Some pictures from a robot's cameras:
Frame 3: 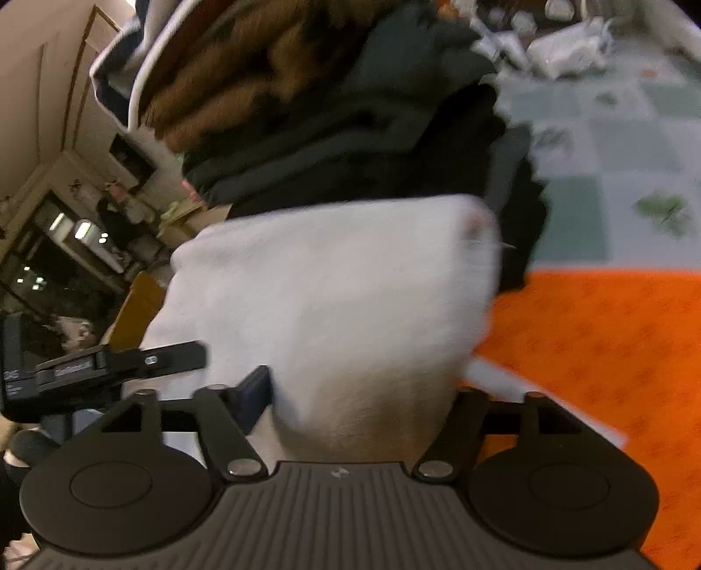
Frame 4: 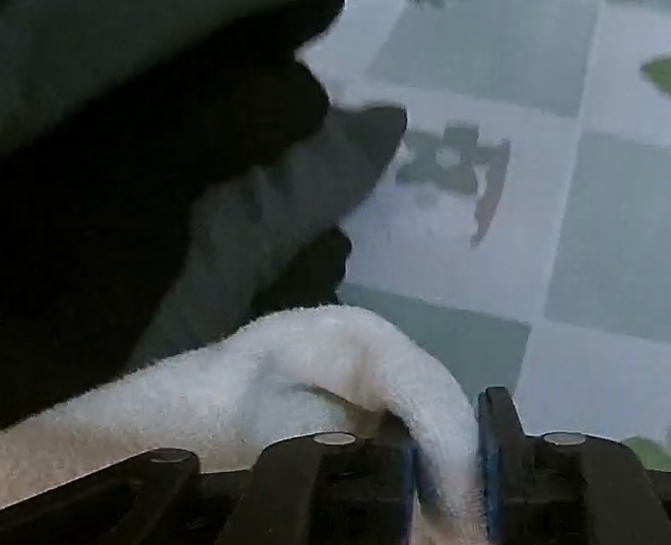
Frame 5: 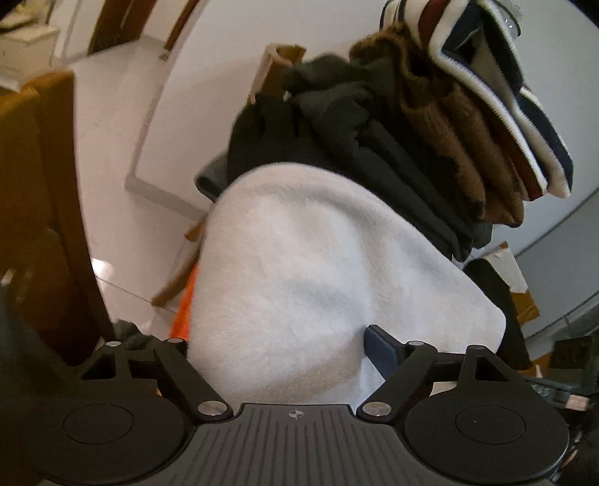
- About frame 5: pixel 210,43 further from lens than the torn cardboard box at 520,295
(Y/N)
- N.
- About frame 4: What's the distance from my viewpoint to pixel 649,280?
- Depth: 245 mm.
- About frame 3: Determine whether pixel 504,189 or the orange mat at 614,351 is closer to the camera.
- Looks like the orange mat at 614,351.
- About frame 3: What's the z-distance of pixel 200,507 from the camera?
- Around 42 mm.
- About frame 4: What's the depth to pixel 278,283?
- 215 mm.
